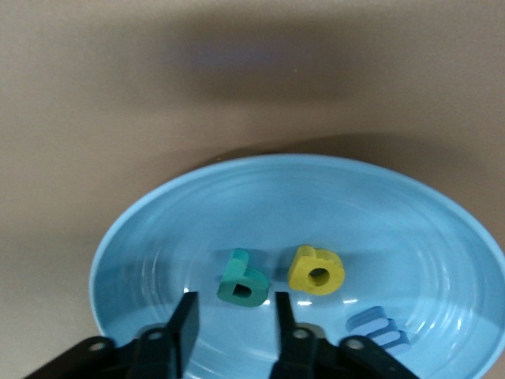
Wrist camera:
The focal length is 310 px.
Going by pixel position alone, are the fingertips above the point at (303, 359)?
Yes.
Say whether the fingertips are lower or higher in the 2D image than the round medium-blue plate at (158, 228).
Lower.
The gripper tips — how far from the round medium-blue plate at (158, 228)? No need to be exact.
Approximately 6 centimeters.
